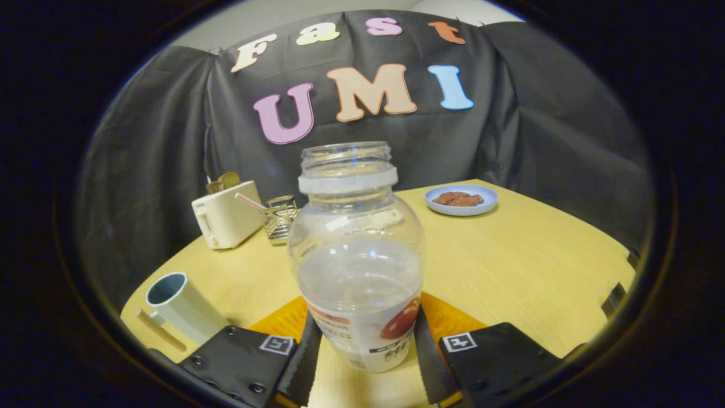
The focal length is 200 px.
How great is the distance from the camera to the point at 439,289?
0.19 m

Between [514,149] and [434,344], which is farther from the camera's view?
[514,149]

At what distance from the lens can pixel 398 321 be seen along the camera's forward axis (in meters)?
0.08

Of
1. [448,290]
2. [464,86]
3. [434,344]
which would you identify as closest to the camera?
[434,344]

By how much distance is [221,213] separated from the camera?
0.38m

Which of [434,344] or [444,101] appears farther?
[444,101]

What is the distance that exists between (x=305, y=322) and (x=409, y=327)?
0.06 metres

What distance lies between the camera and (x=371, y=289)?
0.07 m

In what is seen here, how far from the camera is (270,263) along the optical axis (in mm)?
300

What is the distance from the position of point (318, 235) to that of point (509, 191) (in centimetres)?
59.7

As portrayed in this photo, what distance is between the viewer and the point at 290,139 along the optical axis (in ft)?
2.45

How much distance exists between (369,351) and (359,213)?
0.302ft

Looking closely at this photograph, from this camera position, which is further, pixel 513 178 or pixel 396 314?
pixel 513 178

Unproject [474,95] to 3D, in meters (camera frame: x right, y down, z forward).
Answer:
(0.473, -0.551, 0.611)

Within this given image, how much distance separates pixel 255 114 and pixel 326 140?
40.0cm

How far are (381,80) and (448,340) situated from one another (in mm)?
880

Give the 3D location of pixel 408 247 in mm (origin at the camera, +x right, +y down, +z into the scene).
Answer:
(19, 21, 79)

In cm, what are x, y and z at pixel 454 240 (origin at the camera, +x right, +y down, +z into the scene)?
(14.8, 6.5, 28.5)

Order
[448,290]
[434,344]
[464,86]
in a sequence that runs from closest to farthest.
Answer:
1. [434,344]
2. [448,290]
3. [464,86]

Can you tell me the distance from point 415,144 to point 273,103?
0.66 metres

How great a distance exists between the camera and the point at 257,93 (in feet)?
2.26

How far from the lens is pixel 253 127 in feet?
2.42

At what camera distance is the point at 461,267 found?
0.22 m
